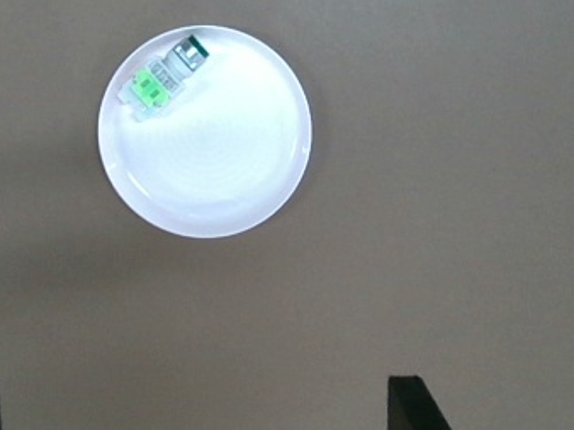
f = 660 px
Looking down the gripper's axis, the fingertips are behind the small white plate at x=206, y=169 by 43 centimetres.
